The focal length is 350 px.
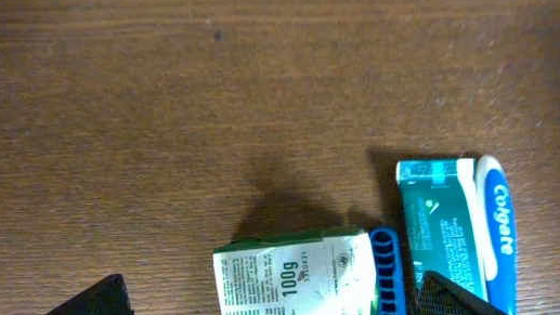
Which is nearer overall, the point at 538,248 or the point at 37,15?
the point at 538,248

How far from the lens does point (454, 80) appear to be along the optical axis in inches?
6.17

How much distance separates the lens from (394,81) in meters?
0.157

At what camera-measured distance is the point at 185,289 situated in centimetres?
14.6

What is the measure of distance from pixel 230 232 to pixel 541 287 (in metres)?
0.131

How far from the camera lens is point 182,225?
0.150 metres

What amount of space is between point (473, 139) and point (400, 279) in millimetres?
69

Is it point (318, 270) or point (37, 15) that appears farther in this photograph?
point (37, 15)

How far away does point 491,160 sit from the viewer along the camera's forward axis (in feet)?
0.476

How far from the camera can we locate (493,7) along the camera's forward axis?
16.1 centimetres

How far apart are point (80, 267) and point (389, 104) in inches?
5.99

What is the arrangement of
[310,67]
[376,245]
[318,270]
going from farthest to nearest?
[310,67] → [376,245] → [318,270]

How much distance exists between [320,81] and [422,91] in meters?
0.046

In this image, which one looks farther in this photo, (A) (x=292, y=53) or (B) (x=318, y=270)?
(A) (x=292, y=53)

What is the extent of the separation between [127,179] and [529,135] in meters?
0.176

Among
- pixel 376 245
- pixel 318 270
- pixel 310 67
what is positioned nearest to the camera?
pixel 318 270

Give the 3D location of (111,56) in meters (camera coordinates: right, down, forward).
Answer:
(-0.078, -0.047, 0.162)

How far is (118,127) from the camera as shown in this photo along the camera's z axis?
15.7 cm

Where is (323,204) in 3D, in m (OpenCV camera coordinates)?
(0.018, 0.020, 0.150)

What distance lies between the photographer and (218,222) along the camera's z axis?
15.0 cm

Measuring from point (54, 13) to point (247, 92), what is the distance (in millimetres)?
101

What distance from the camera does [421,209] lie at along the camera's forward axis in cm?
13.6

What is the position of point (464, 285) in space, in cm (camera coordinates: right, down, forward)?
(6.8, 4.7, 12.8)
